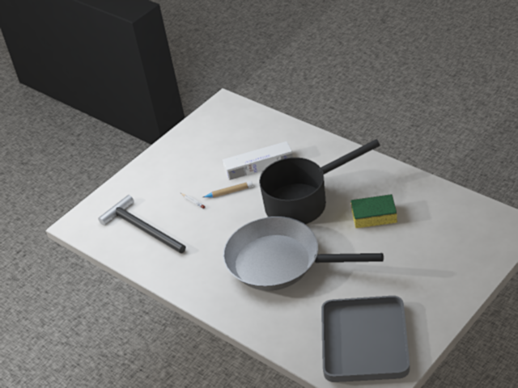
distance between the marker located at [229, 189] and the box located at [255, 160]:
0.11 metres.
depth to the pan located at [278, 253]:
2.65 metres.
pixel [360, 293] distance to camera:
2.52 metres.
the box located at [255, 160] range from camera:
2.87 metres.
